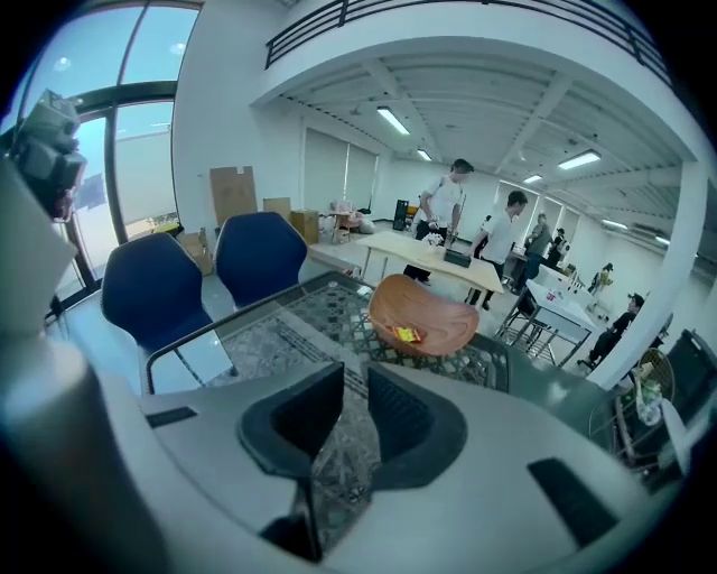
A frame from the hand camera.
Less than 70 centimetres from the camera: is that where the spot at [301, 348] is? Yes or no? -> yes
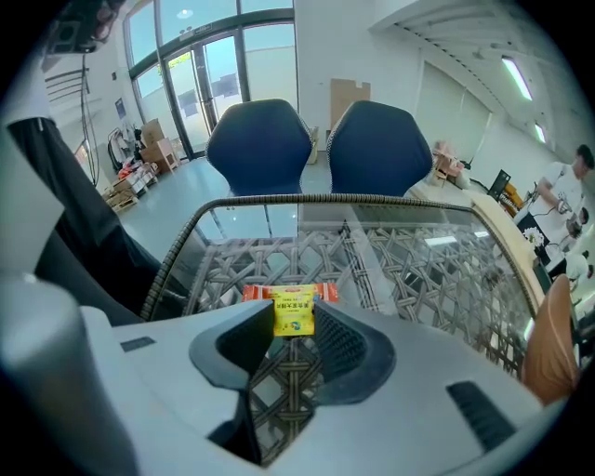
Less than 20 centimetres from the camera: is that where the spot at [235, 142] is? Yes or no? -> no
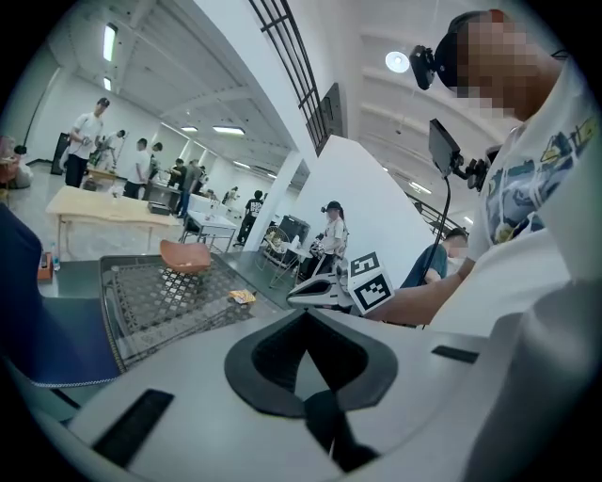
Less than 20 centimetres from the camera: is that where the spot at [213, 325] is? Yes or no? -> no
